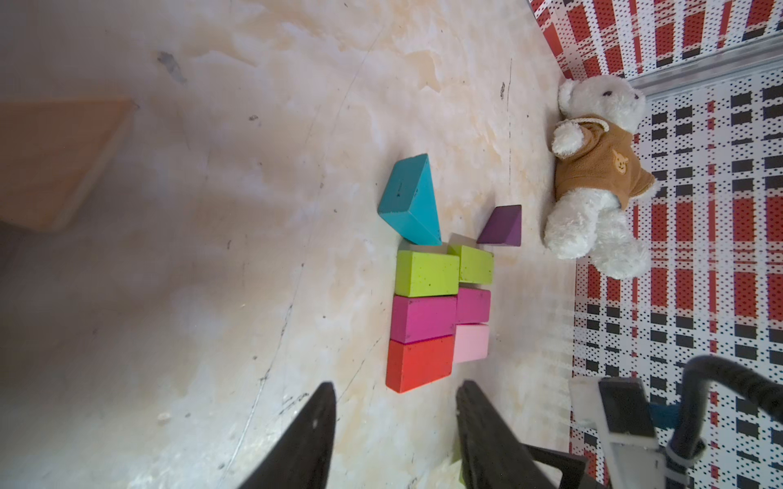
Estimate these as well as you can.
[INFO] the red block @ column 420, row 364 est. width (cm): 3.0
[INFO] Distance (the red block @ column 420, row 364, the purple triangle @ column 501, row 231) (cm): 14.9
